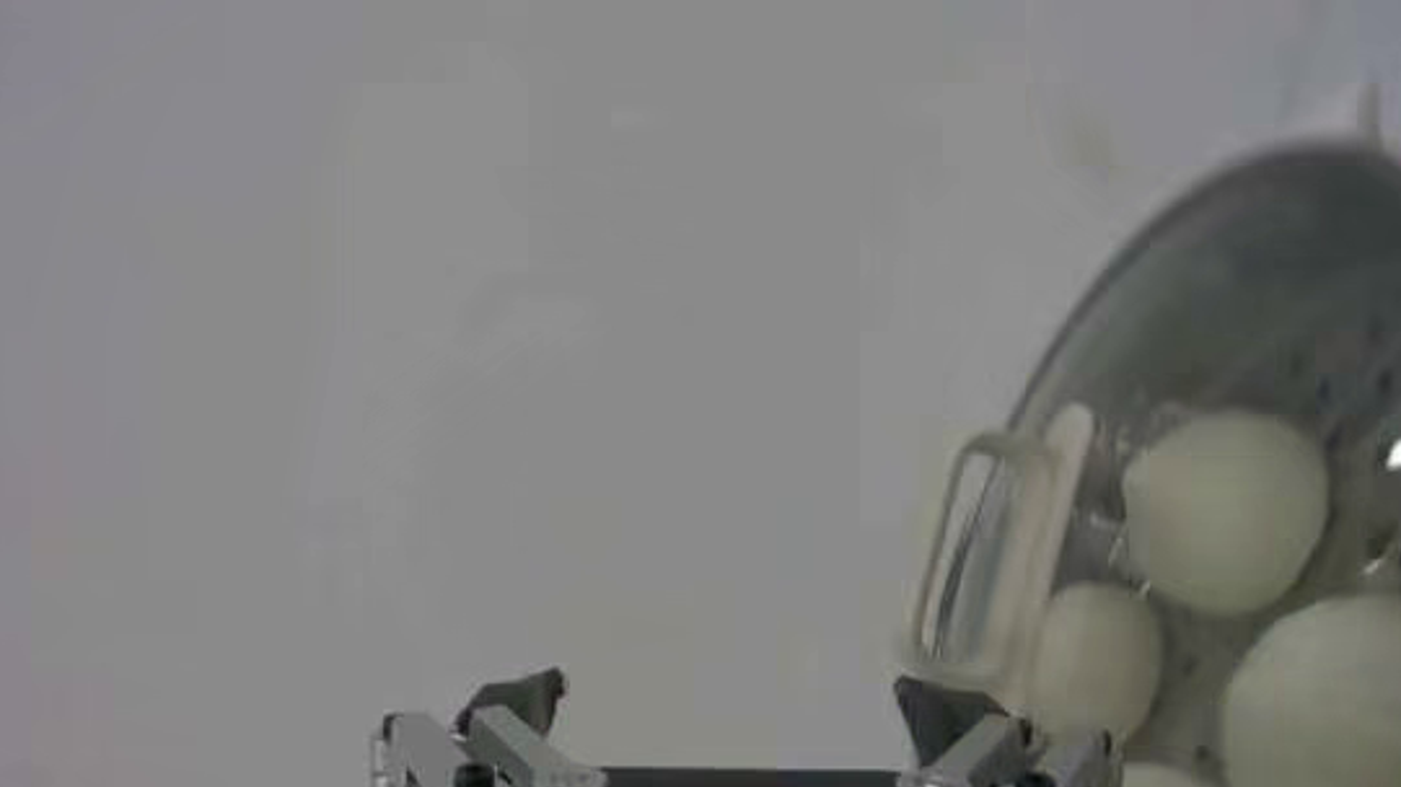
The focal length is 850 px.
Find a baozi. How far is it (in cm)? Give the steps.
Position in the image: (1226, 508)
Edges: (1224, 412), (1224, 614)
Span in pixels = 614 − 412 = 202 px
Real span ≈ 7.8 cm
Depth = focal length × real span ÷ span in pixels = 850 × 7.8 ÷ 202 = 32.8 cm
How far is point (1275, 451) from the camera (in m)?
0.317
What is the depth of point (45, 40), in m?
0.601
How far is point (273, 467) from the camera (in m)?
0.597
